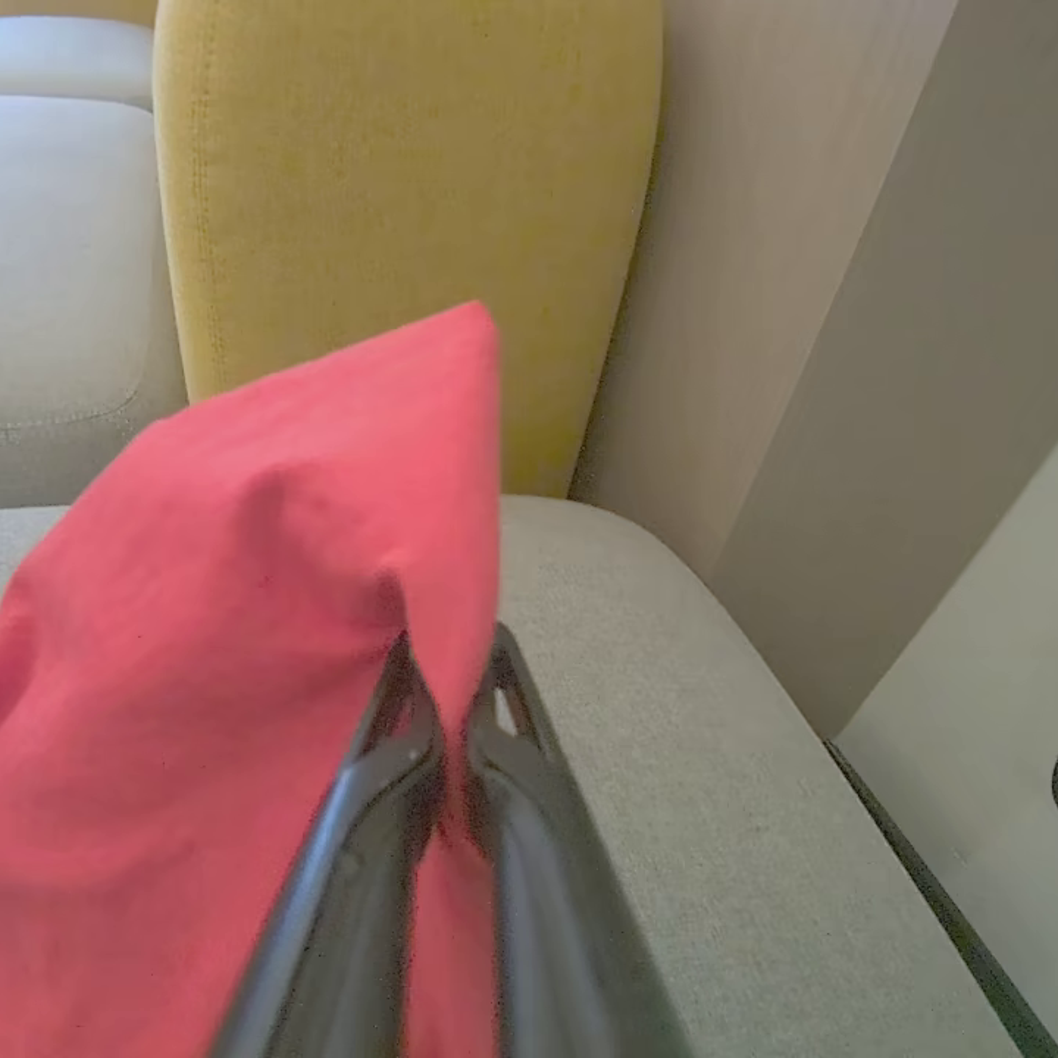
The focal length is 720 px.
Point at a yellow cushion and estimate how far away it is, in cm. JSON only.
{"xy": [407, 141], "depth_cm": 40.3}
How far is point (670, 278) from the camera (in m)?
0.47
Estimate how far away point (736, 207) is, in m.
0.41
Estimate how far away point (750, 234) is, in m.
0.40
